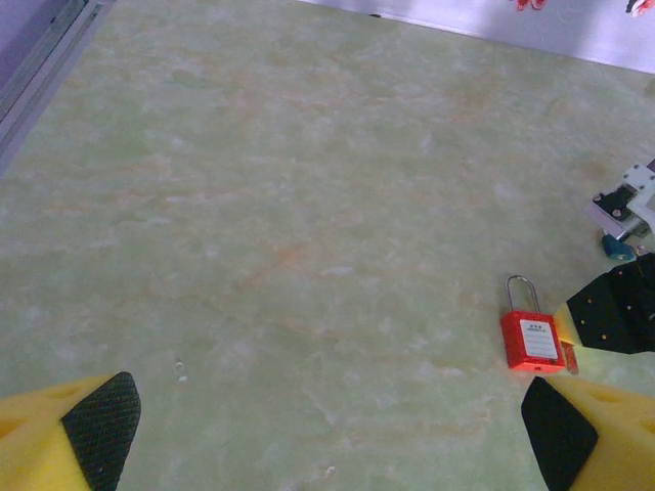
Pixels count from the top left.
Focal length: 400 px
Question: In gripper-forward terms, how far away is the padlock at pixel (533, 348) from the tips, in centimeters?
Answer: 17.5 cm.

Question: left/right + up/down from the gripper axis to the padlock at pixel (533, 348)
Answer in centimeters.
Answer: Right 16.1 cm, down 15.7 cm.

